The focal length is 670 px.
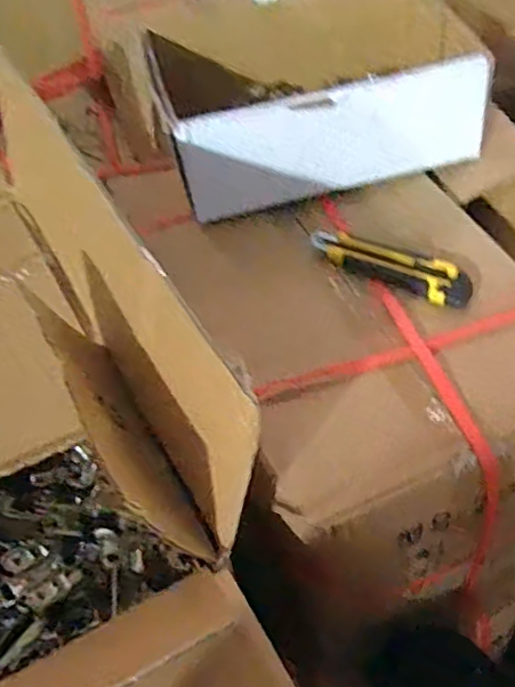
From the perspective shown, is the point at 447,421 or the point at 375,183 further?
the point at 375,183

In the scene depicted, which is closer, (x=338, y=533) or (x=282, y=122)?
(x=338, y=533)

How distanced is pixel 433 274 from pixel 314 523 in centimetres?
26.1

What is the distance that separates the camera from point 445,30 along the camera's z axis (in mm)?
720

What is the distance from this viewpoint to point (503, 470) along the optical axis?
47.7 centimetres

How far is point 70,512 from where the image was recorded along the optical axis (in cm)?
54.3

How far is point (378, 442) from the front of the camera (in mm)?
500

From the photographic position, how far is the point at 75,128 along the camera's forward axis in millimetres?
1184

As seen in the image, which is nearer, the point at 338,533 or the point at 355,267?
the point at 338,533

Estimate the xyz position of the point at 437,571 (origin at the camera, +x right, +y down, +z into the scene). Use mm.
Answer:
(157, 198, 547)

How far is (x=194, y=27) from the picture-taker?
1141 mm

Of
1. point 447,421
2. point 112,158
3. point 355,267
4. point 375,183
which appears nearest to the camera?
point 447,421

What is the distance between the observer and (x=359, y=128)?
2.125 feet

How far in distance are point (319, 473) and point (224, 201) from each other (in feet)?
1.001

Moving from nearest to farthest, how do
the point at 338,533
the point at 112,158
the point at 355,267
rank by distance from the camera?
the point at 338,533
the point at 355,267
the point at 112,158

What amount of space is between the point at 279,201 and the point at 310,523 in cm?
34.6

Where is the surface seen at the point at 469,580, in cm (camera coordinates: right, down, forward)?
(21.1, 23.5, 61.9)

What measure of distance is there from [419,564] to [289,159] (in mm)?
385

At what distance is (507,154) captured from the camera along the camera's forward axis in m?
0.704

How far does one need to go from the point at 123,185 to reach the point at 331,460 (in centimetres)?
39.4

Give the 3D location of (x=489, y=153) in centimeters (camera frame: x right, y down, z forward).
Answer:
(24.4, -19.6, 71.2)

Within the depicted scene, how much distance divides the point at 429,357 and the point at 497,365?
0.056 meters

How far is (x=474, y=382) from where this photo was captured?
20.68 inches
